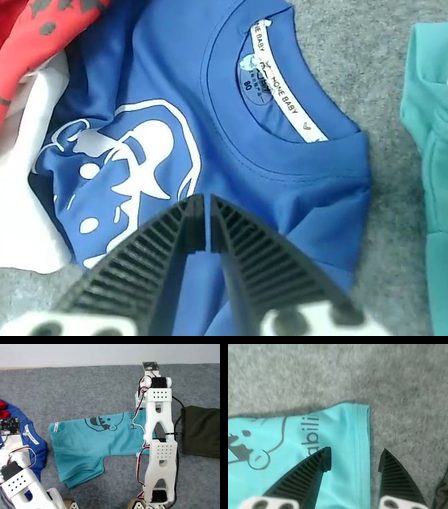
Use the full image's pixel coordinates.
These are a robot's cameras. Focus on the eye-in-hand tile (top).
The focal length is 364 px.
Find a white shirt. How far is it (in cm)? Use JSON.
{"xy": [16, 214], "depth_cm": 22.1}
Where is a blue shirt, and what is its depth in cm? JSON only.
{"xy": [209, 70], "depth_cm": 24.0}
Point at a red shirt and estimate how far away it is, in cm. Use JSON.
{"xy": [40, 11], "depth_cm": 22.7}
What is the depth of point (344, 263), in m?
0.176
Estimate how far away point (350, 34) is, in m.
0.220
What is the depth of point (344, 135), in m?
0.206
